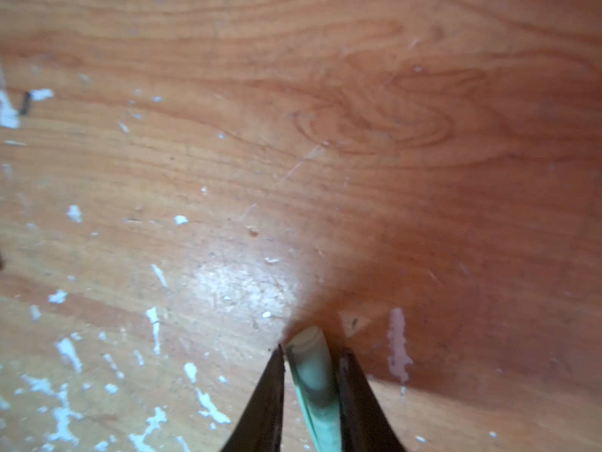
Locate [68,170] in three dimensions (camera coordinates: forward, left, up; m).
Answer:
(0.105, 0.093, 0.021)

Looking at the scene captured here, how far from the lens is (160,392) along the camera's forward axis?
127 mm

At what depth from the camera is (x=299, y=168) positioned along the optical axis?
8.2 centimetres

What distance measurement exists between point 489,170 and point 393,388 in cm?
7.9

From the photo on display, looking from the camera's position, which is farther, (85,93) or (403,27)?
(85,93)

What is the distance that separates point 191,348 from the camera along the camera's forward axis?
114mm

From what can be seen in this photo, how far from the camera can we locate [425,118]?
0.070m

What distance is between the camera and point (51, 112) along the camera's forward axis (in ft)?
0.327

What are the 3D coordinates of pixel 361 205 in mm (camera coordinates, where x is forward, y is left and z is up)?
(81, -19, 6)

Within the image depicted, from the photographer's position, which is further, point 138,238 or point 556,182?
point 138,238

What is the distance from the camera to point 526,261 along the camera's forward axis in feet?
0.241

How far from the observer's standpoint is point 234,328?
106mm

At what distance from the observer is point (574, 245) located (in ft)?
0.227

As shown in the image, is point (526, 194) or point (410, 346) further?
point (410, 346)

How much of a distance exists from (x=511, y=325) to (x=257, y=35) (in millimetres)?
116

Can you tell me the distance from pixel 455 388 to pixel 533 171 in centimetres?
7.2

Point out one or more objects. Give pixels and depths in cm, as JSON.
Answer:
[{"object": "pale green pen cap", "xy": [310, 364], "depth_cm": 8.9}]

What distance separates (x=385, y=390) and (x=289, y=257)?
0.060m
